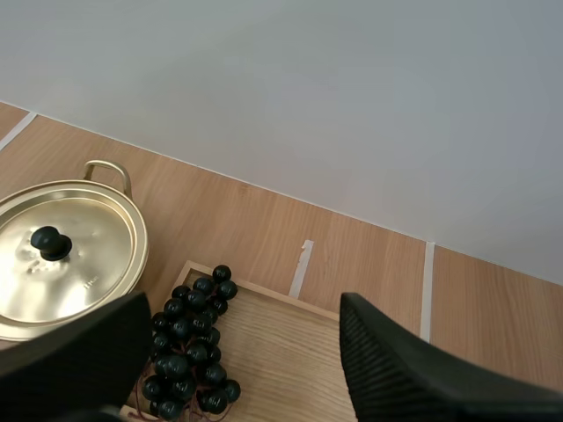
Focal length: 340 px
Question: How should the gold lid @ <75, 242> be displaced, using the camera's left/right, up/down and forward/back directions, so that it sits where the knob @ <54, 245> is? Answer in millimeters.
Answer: 5 left; 1 down; 24 back

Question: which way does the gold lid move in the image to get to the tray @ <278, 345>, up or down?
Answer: down

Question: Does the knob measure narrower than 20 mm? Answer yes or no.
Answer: no

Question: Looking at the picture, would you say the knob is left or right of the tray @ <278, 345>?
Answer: left

